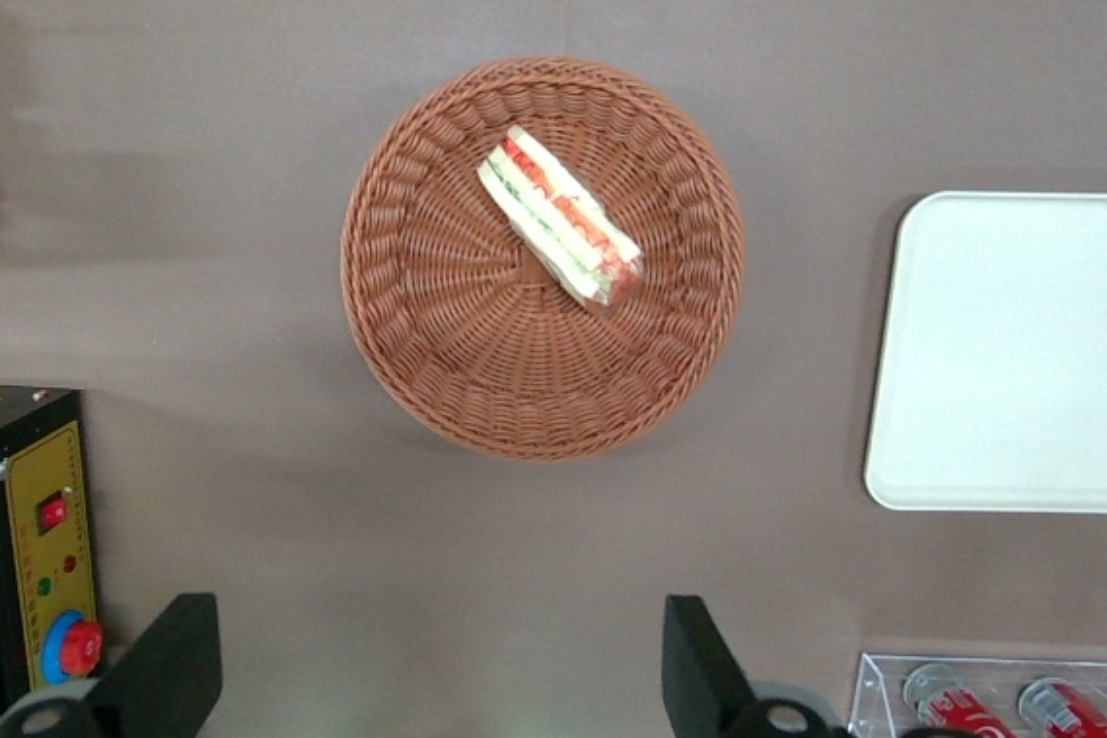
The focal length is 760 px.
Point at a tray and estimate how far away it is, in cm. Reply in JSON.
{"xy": [1004, 355], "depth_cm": 61.3}
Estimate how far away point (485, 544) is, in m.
0.664
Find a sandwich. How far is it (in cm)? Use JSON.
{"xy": [559, 221], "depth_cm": 49.8}
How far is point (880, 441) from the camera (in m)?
0.631
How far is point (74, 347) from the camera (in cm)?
62.5
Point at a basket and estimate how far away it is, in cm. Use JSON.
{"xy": [440, 333], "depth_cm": 60.4}
